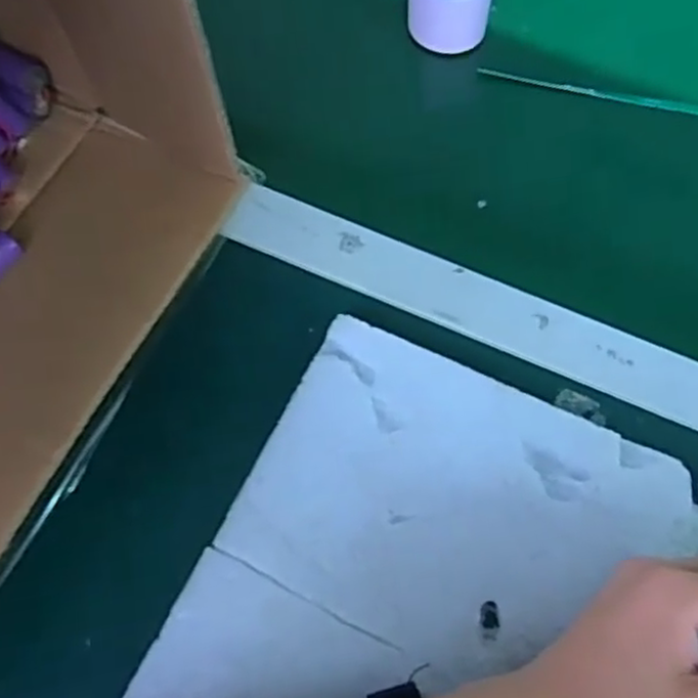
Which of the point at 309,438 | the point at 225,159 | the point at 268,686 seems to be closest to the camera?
the point at 268,686

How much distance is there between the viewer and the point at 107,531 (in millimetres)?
368

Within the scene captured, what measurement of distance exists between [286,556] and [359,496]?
4.6 centimetres

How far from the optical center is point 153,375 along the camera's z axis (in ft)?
1.322

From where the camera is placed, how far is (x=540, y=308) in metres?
0.412

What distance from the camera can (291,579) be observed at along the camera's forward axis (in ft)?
1.127

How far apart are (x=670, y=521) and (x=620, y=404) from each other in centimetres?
7.0

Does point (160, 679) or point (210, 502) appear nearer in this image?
point (160, 679)

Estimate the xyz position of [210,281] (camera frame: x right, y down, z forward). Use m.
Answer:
(-0.077, -0.038, 0.424)

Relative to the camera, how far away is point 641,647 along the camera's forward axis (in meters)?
0.259

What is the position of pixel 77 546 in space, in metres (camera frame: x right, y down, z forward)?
(-0.131, 0.098, 0.366)

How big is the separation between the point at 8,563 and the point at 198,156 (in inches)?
9.39

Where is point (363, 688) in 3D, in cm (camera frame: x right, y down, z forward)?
(0.9, 15.7, 32.5)

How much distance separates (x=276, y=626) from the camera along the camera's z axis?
13.27 inches

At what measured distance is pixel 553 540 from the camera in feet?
1.143

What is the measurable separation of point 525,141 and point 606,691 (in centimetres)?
50.1

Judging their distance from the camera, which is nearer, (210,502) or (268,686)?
(268,686)

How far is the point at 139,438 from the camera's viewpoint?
1.278ft

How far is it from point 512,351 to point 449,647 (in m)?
0.167

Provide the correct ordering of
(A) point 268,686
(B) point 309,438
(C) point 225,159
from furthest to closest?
1. (C) point 225,159
2. (B) point 309,438
3. (A) point 268,686

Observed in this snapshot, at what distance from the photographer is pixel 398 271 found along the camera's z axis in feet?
1.397

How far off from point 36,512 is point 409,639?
196mm

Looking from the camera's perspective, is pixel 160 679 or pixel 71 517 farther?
pixel 71 517
